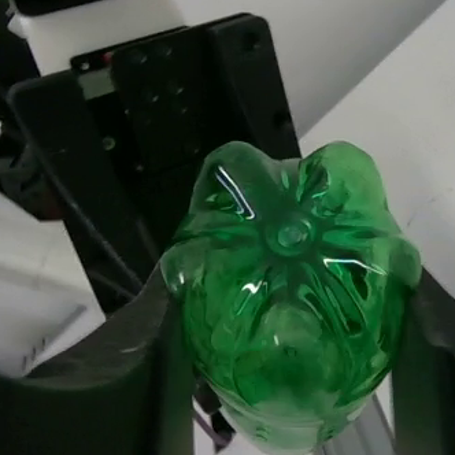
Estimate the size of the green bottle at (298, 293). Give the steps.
Actual size ≈ 6.7 cm
Edge pixels: (226, 146), (358, 414)
Apparent size = √((358 − 226)² + (414 − 146)²) = 299 px
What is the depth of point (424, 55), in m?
0.703
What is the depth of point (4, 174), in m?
0.323
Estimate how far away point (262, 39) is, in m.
0.207
